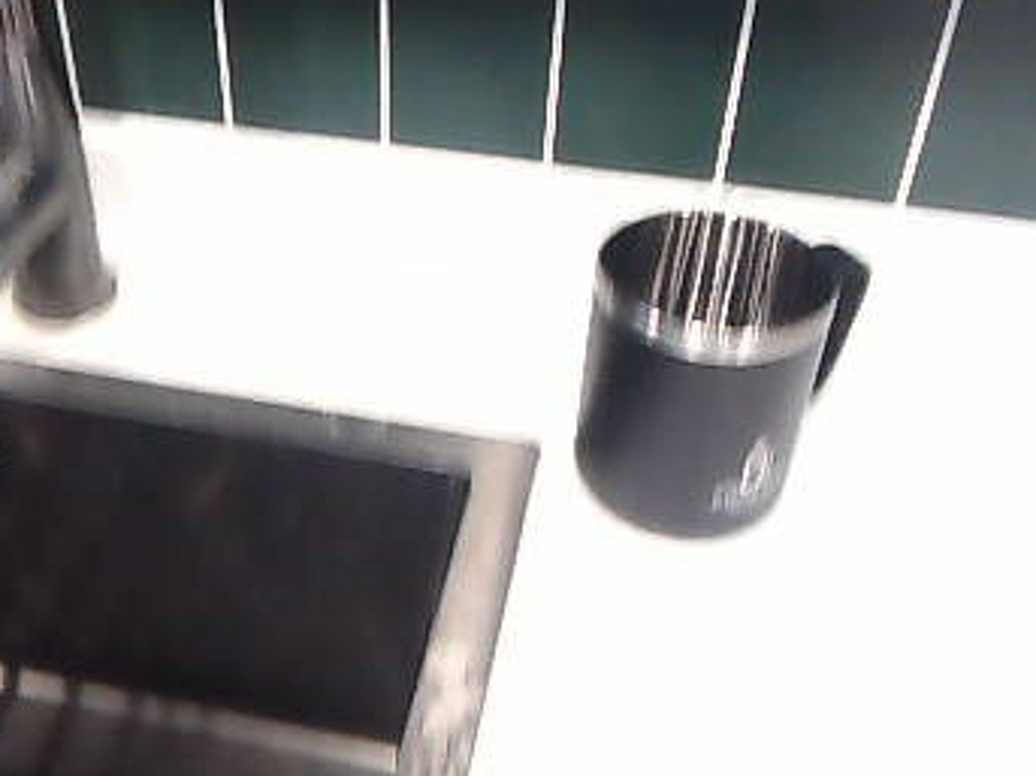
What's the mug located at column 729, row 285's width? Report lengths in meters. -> 0.080 m.
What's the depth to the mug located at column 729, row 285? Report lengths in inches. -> 20.6 in.
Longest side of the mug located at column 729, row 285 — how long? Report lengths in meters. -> 0.123 m.
